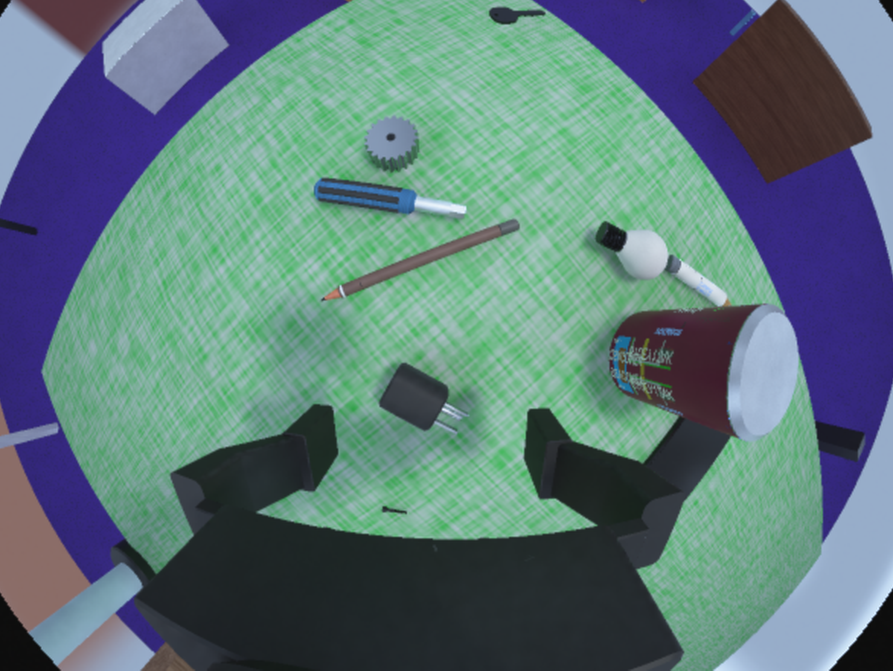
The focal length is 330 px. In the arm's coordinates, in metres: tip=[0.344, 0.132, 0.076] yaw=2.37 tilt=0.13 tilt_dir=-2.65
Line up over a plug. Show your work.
Plug: pixel (419, 398)
Where the gripper would land: (431, 409)
Error right in the picture ~ -0.006 m
Error up in the picture ~ 0.006 m
Picture right, in the arm's axes = (cos(yaw), sin(yaw)) = (cos(2.37), sin(2.37)) = (-0.717, 0.697)
Picture up, in the arm's axes = (-sin(yaw), cos(yaw)) = (-0.697, -0.717)
Move = error right * picture right + error up * picture up = -0.006 * (-0.717, 0.697) + 0.006 * (-0.697, -0.717) = (0.000, -0.008) m
Goal = tip + move = (0.344, 0.132) + (0.000, -0.008) = (0.344, 0.124) m
Distance to move = sqrt(0.000**2 + (-0.008)**2) = 0.008 m
Lined up to begin with (within 0.02 m)? 0.008 < 0.02, so yes
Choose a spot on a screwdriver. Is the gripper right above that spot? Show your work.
Screwdriver: pixel (383, 199)
Where the gripper would land: (431, 409)
Error right in the picture ~ -0.031 m
Error up in the picture ~ 0.128 m
Picture right, in the arm's axes = (cos(yaw), sin(yaw)) = (cos(2.37), sin(2.37)) = (-0.717, 0.697)
Picture up, in the arm's axes = (-sin(yaw), cos(yaw)) = (-0.697, -0.717)
Move = error right * picture right + error up * picture up = -0.031 * (-0.717, 0.697) + 0.128 * (-0.697, -0.717) = (-0.067, -0.113) m
Goal = tip + move = (0.344, 0.132) + (-0.067, -0.113) = (0.277, 0.019) m
Distance to move = sqrt((-0.067)**2 + (-0.113)**2) = 0.131 m
Lined up (within 0.02 m)? 0.131 >= 0.02, so no
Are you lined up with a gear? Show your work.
Gear: pixel (392, 150)
Where the gripper would land: (431, 409)
Error right in the picture ~ -0.027 m
Error up in the picture ~ 0.163 m
Picture right, in the arm's axes = (cos(yaw), sin(yaw)) = (cos(2.37), sin(2.37)) = (-0.717, 0.697)
Picture up, in the arm's axes = (-sin(yaw), cos(yaw)) = (-0.697, -0.717)
Move = error right * picture right + error up * picture up = -0.027 * (-0.717, 0.697) + 0.163 * (-0.697, -0.717) = (-0.094, -0.136) m
Goal = tip + move = (0.344, 0.132) + (-0.094, -0.136) = (0.250, -0.004) m
Distance to move = sqrt((-0.094)**2 + (-0.136)**2) = 0.165 m
Lined up (within 0.02 m)? 0.165 >= 0.02, so no
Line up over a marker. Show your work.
Marker: pixel (697, 281)
Where the gripper would land: (431, 409)
Error right in the picture ~ 0.208 m
Error up in the picture ~ 0.081 m
Picture right, in the arm's axes = (cos(yaw), sin(yaw)) = (cos(2.37), sin(2.37)) = (-0.717, 0.697)
Picture up, in the arm's axes = (-sin(yaw), cos(yaw)) = (-0.697, -0.717)
Move = error right * picture right + error up * picture up = 0.208 * (-0.717, 0.697) + 0.081 * (-0.697, -0.717) = (-0.206, 0.087) m
Goal = tip + move = (0.344, 0.132) + (-0.206, 0.087) = (0.138, 0.219) m
Distance to move = sqrt((-0.206)**2 + 0.087**2) = 0.224 m
Lined up to begin with (within 0.02 m)? 0.224 >= 0.02, so no
